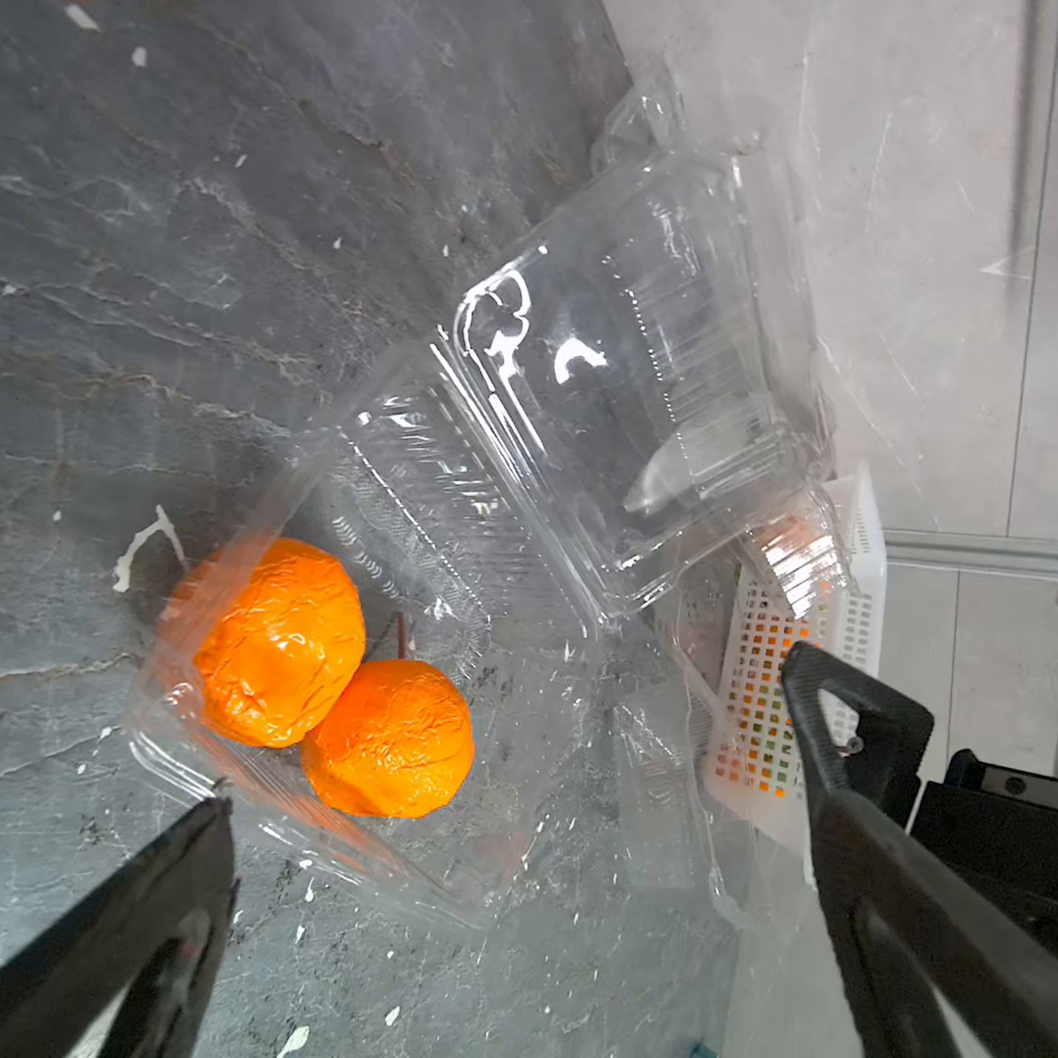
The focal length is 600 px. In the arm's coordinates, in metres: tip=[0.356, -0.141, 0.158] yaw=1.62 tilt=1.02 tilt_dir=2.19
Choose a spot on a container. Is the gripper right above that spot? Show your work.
Container: pixel (393, 494)
Spot straight below the gripper: (205, 708)
Error right in the image ≈ 0.091 m
Error up in the image ≈ 0.055 m
Image right, in the arm's axes = (cos(yaw), sin(yaw)) = (cos(1.62), sin(1.62)) = (-0.049, 0.999)
Image up, in the arm's axes = (-sin(yaw), cos(yaw)) = (-0.999, -0.049)
Move = error right × image right + error up × image up = 0.091 × (-0.049, 0.999) + 0.055 × (-0.999, -0.049) = (-0.059, 0.088) m
Target = tip + move = (0.356, -0.141) + (-0.059, 0.088) = (0.297, -0.053) m
Length of the move = √((-0.059)² + 0.088²) = 0.106 m
Lined up (within 0.02 m)? 0.106 ≥ 0.02, so no
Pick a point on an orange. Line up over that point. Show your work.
Orange: pixel (387, 756)
Spot straight below the gripper: (205, 708)
Error right in the image ≈ 0.048 m
Error up in the image ≈ -0.023 m
Image right, in the arm's axes = (cos(yaw), sin(yaw)) = (cos(1.62), sin(1.62)) = (-0.049, 0.999)
Image up, in the arm's axes = (-sin(yaw), cos(yaw)) = (-0.999, -0.049)
Move = error right × image right + error up × image up = 0.048 × (-0.049, 0.999) + (-0.023) × (-0.999, -0.049) = (0.021, 0.049) m
Target = tip + move = (0.356, -0.141) + (0.021, 0.049) = (0.377, -0.092) m
Length of the move = √(0.021² + 0.049²) = 0.053 m
Lined up to begin with (within 0.02 m)? 0.053 ≥ 0.02, so no
